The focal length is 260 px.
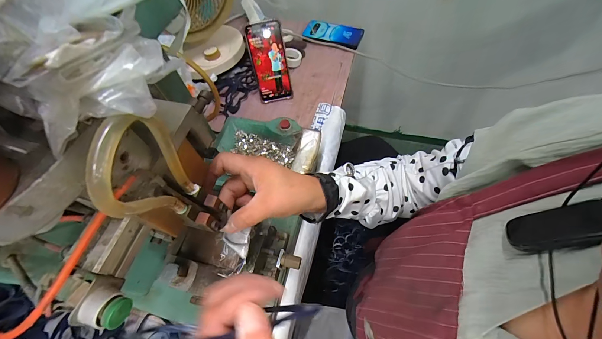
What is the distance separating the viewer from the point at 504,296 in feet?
0.627

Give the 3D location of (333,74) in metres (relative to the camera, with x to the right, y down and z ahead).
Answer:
(0.086, -0.247, 0.678)

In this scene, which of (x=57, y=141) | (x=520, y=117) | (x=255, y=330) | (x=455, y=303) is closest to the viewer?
(x=57, y=141)

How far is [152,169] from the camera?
183mm

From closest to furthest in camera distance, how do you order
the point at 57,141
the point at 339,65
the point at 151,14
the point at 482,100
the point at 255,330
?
1. the point at 57,141
2. the point at 255,330
3. the point at 151,14
4. the point at 339,65
5. the point at 482,100

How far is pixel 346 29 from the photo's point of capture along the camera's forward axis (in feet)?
2.361

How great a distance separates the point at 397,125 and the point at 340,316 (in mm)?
999

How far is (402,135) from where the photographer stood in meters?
1.435

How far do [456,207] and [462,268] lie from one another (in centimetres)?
6.1

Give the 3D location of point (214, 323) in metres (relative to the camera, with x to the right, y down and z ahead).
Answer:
(-0.050, 0.089, 0.151)

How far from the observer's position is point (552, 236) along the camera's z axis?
175 millimetres

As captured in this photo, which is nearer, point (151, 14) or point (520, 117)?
point (520, 117)

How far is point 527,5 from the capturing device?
33.89 inches

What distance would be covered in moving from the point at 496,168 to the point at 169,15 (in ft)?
1.177

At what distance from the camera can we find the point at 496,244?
209 mm

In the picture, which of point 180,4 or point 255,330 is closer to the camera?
point 255,330

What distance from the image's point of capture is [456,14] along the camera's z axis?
862 mm

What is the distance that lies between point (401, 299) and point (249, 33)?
0.545 meters

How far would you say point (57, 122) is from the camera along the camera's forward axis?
0.106m

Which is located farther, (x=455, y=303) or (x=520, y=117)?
(x=520, y=117)

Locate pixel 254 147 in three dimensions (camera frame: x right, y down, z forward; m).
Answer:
(-0.089, -0.042, 0.498)

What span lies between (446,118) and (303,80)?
0.861 m
